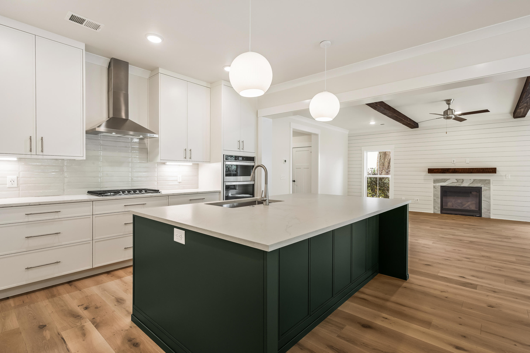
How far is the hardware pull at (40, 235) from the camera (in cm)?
265.2
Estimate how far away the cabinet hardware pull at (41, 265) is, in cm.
265.6
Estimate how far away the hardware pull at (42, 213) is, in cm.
265.0
